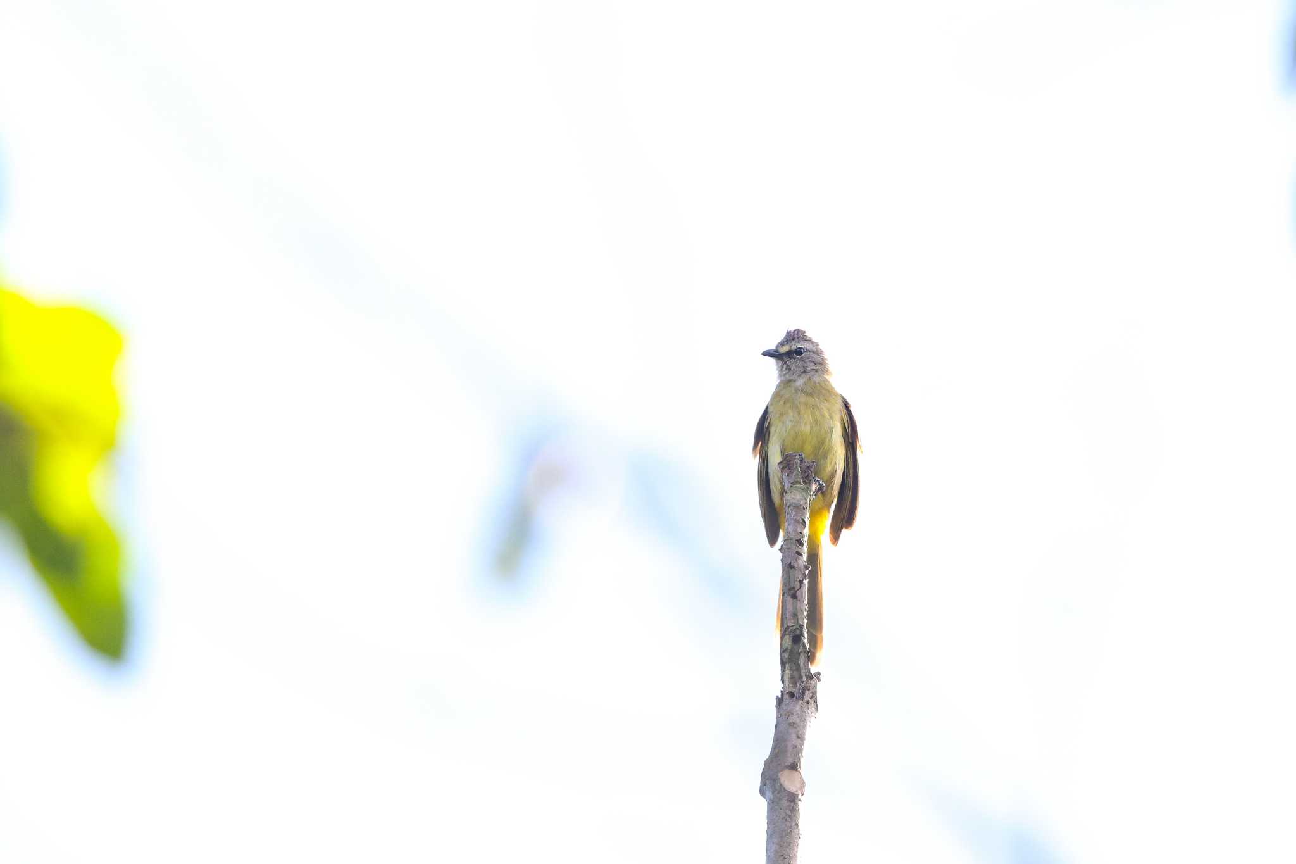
What's the spatial distance between the spot at pixel x=834, y=433 and the spot at pixel x=59, y=415 in m? Round it. Just the number.
Answer: 0.62
How far from the perched bird at x=814, y=439 is the spot at pixel x=61, y=483 in m? Round it. Just the number.
Answer: 0.61
camera distance: the perched bird at x=814, y=439 less than the spot at pixel x=61, y=483? (yes/no)
Answer: No.
Give the depth of the spot at pixel x=59, y=415 relative to the camera. I need it in m. Round it. Just the number.
Answer: 0.39
